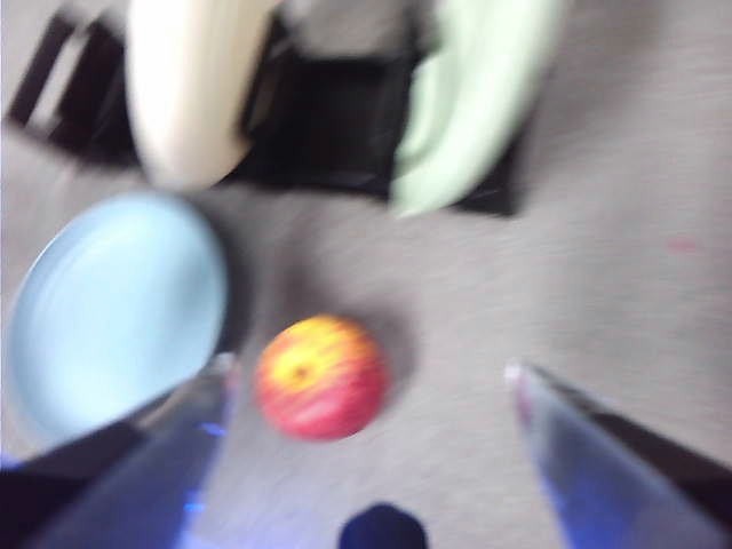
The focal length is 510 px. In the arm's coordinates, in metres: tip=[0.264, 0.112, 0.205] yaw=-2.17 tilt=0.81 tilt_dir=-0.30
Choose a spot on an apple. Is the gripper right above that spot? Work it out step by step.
Apple: pixel (321, 379)
Spot straight below the gripper: (467, 438)
Error right in the picture ≈ -0.068 m
Error up in the picture ≈ 0.025 m
Picture right, in the arm's axes = (cos(yaw), sin(yaw)) = (cos(-2.17), sin(-2.17)) = (-0.564, -0.826)
Picture up, in the arm's axes = (-sin(yaw), cos(yaw)) = (0.826, -0.564)
Move = error right × picture right + error up × picture up = -0.068 × (-0.564, -0.826) + 0.025 × (0.826, -0.564) = (0.059, 0.042) m
Target = tip + move = (0.264, 0.112) + (0.059, 0.042) = (0.323, 0.154) m
Distance to move = √(0.059² + 0.042²) = 0.072 m
Lined up (within 0.02 m)? 0.072 ≥ 0.02, so no
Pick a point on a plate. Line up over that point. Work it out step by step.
Plate: pixel (116, 310)
Spot straight below the gripper: (467, 438)
Error right in the picture ≈ -0.273 m
Error up in the picture ≈ 0.100 m
Picture right, in the arm's axes = (cos(yaw), sin(yaw)) = (cos(-2.17), sin(-2.17)) = (-0.564, -0.826)
Picture up, in the arm's axes = (-sin(yaw), cos(yaw)) = (0.826, -0.564)
Move = error right × picture right + error up × picture up = -0.273 × (-0.564, -0.826) + 0.100 × (0.826, -0.564) = (0.237, 0.169) m
Target = tip + move = (0.264, 0.112) + (0.237, 0.169) = (0.501, 0.281) m
Distance to move = √(0.237² + 0.169²) = 0.291 m
Lined up to begin with (within 0.02 m)? 0.291 ≥ 0.02, so no
